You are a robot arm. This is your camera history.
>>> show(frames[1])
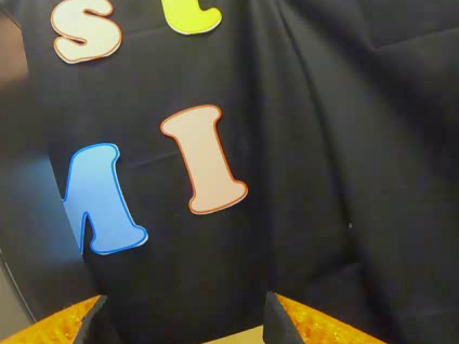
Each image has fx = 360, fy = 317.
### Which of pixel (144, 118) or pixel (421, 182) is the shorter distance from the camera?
pixel (421, 182)

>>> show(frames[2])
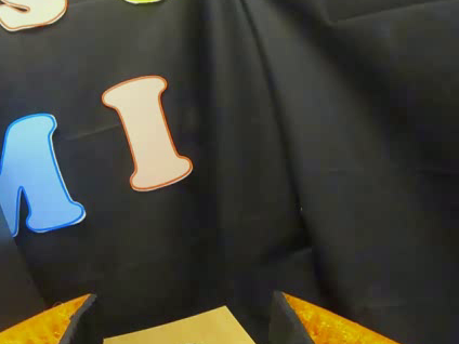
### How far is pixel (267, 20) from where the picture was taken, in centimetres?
75.8

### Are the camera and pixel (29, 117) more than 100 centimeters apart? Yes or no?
no

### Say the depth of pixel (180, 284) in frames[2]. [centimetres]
86.7

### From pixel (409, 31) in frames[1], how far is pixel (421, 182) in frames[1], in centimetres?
37.2

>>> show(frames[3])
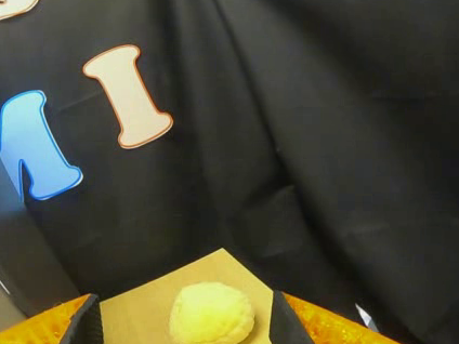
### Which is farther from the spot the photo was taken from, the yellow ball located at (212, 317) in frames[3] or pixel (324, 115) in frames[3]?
pixel (324, 115) in frames[3]

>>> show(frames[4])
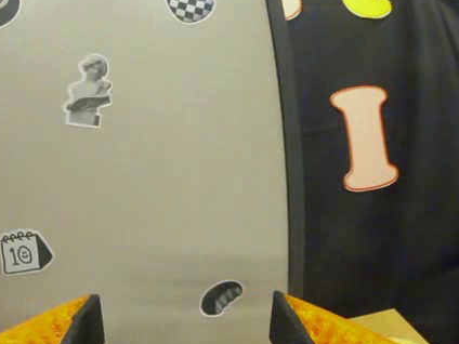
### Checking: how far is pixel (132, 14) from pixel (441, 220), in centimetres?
92.4

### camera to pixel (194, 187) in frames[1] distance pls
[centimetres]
88.0

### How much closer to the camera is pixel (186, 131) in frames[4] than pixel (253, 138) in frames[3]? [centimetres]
63.5

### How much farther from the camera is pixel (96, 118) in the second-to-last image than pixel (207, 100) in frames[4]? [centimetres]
54.9

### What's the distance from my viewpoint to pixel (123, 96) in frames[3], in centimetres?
86.5

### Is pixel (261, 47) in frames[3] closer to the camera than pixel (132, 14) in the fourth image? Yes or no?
no

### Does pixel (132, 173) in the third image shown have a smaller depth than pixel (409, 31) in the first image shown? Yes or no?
no

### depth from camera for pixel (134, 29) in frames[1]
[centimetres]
85.1

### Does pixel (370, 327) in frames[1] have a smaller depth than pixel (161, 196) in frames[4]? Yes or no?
no

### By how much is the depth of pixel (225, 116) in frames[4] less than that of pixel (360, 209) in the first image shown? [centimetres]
50.6

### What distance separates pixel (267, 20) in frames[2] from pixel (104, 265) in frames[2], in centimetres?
78.5

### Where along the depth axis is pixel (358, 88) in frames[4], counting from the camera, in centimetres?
87.0

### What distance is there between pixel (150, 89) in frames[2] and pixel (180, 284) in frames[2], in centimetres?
57.5

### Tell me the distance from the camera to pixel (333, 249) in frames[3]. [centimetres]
90.4

